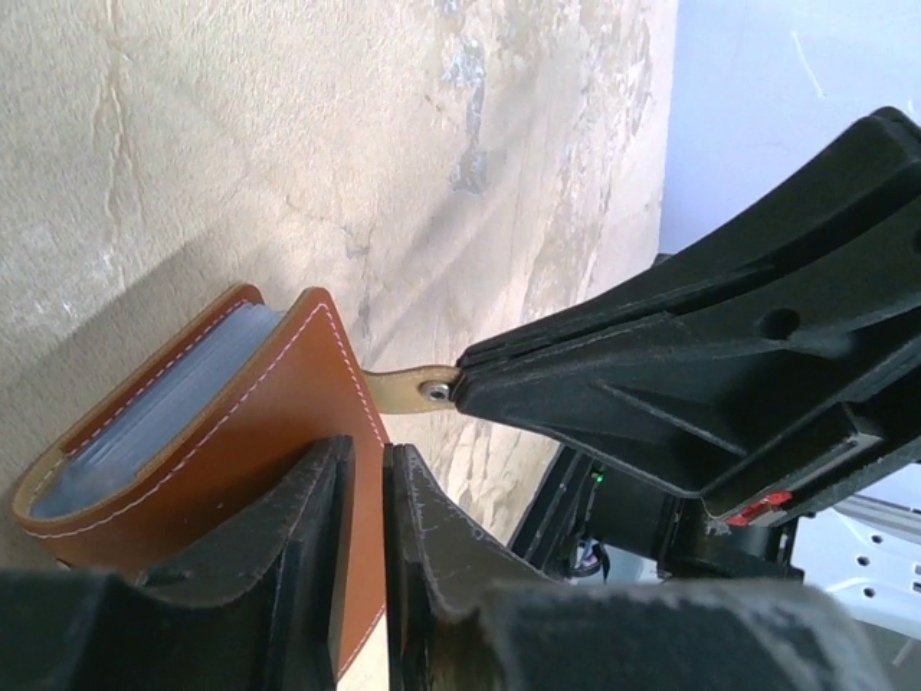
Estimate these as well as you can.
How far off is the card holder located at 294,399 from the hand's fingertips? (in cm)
Close to 2.4 centimeters.
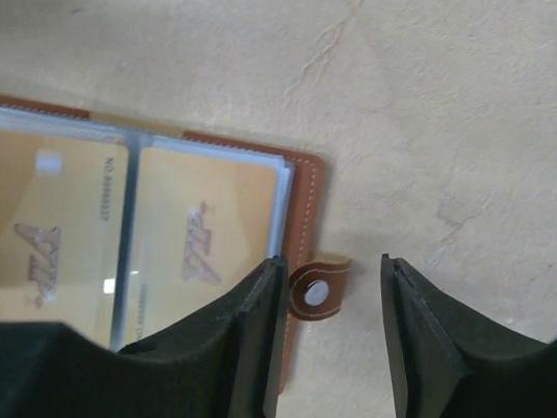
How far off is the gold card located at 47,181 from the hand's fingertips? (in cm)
Close to 11.2 centimeters.
